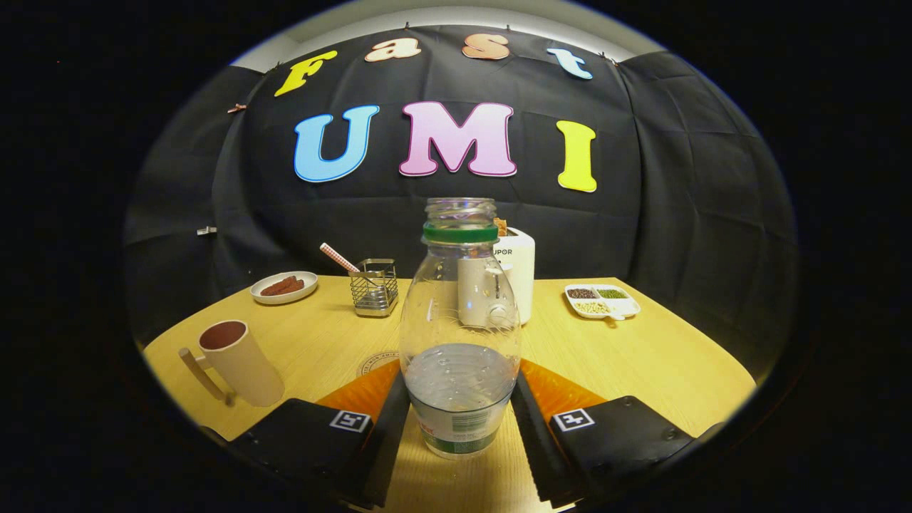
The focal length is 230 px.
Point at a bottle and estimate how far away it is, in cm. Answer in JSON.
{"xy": [460, 314], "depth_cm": 9.2}
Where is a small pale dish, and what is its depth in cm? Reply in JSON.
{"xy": [271, 300], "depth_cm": 43.5}
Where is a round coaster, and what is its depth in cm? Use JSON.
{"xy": [378, 357], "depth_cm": 29.5}
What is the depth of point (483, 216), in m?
0.091
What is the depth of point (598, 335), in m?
0.329
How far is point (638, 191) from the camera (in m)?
0.671
